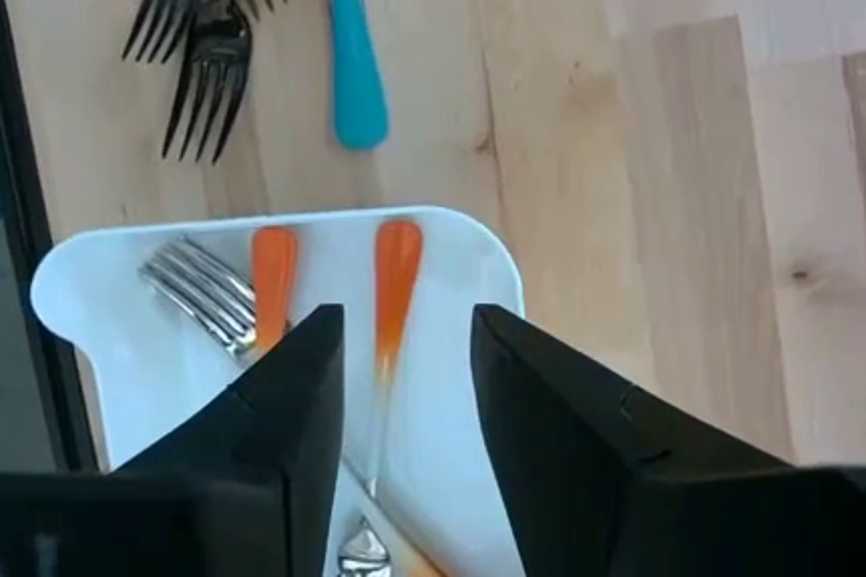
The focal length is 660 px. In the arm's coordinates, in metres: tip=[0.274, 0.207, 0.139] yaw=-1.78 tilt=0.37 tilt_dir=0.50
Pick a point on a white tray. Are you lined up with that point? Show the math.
White tray: pixel (113, 302)
Spot straight below the gripper: (479, 247)
Gap right in the picture ~ -0.121 m
Gap up in the picture ~ -0.018 m
Picture right, in the arm's axes = (cos(yaw), sin(yaw)) = (cos(-1.78), sin(-1.78)) = (-0.208, -0.978)
Picture up, in the arm's axes = (-sin(yaw), cos(yaw)) = (0.978, -0.208)
Move = gap right * picture right + gap up * picture up = -0.121 * (-0.208, -0.978) + (-0.018) * (0.978, -0.208) = (0.008, 0.122) m
Target = tip + move = (0.274, 0.207) + (0.008, 0.122) = (0.282, 0.329) m
Length of the move = sqrt(0.008**2 + 0.122**2) = 0.122 m
Lined up (within 0.02 m)? 0.122 >= 0.02, so no
